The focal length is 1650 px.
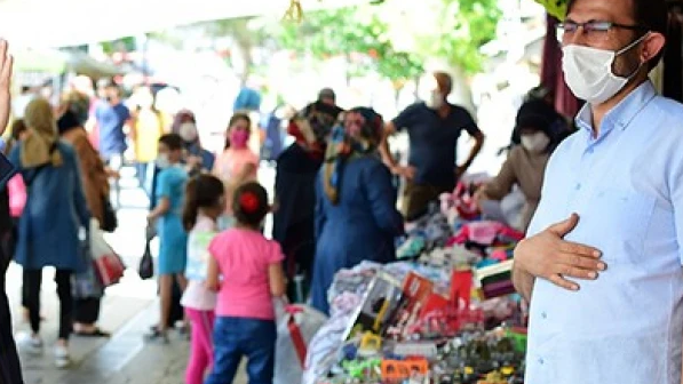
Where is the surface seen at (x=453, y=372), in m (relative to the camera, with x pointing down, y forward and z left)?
(0.76, 7.03, -0.47)

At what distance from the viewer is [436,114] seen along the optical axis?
15.6m

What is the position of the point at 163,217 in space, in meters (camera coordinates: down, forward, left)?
(0.21, 13.34, 1.45)

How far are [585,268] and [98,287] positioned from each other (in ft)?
32.0

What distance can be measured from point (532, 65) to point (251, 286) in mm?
14082

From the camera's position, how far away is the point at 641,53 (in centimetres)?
408

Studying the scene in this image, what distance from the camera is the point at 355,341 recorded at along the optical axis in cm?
792

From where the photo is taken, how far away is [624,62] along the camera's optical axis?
160 inches

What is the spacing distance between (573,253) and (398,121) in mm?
11949

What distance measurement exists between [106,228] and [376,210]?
405 cm

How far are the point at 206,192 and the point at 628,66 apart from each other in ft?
21.1

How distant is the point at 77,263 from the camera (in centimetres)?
1283

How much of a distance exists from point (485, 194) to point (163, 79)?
140 feet

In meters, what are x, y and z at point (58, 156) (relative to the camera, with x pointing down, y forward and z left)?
(-0.28, 12.80, 2.20)

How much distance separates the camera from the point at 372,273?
9.20 metres

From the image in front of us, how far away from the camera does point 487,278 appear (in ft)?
18.6

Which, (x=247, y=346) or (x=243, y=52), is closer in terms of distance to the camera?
(x=247, y=346)

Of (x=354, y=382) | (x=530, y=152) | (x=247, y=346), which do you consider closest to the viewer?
(x=354, y=382)

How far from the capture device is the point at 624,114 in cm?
408

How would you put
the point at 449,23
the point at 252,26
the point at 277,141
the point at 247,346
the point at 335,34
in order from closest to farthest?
the point at 247,346 → the point at 277,141 → the point at 449,23 → the point at 335,34 → the point at 252,26

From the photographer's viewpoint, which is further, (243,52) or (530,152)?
(243,52)

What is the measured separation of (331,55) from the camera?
50626 millimetres
